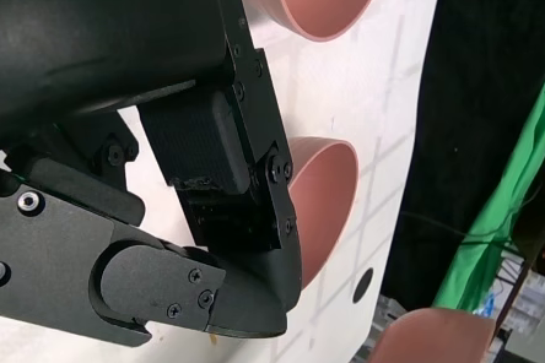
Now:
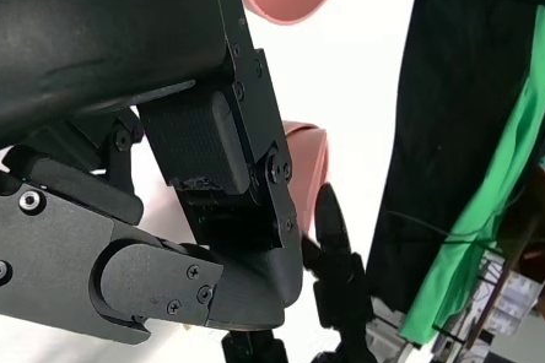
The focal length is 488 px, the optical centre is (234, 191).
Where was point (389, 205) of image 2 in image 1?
[407, 207]
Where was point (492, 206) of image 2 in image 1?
[509, 205]
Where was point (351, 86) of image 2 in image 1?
[375, 92]
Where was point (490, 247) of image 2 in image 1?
[506, 246]
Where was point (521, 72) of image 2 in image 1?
[541, 70]
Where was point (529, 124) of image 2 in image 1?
out of view
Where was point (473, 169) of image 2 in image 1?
[491, 169]
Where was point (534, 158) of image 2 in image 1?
out of view
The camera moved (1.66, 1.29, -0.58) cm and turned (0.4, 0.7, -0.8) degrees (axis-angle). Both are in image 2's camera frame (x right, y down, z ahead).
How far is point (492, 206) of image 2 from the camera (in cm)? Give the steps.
In image 1: (509, 205)
Lens distortion: small
Corrected for the turn = (509, 205) rotated by (-0.4, -0.7, 0.8) degrees = (501, 212)
Disparity in x = 501 - 492 = 9 px, too small to triangulate
Estimated depth ~ 90.5 cm
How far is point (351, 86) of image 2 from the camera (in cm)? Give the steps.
In image 1: (375, 92)
Lens distortion: small
Corrected for the turn = (375, 92) rotated by (-0.4, -0.7, 0.8) degrees = (370, 98)
Disparity in x = 370 - 351 = 19 px
Pixels from centre = 370 - 234 = 136 px
Depth = (focal length * move right - pixels from centre * move ahead) / disparity = (488 * 1.66 - 136 * (-0.58)) / 19 = (810.08 - (-78.88)) / 19 = 888.96 / 19 = 46.8 cm
